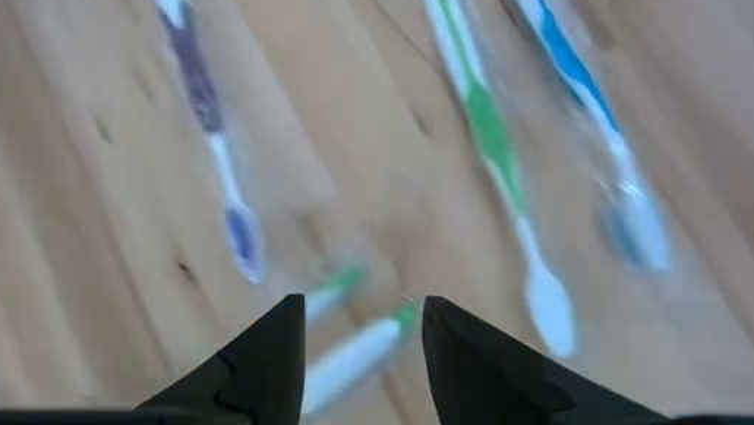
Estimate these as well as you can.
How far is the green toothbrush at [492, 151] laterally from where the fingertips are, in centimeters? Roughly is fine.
6 centimeters to the right

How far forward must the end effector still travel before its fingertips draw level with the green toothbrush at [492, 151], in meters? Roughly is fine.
0.10 meters

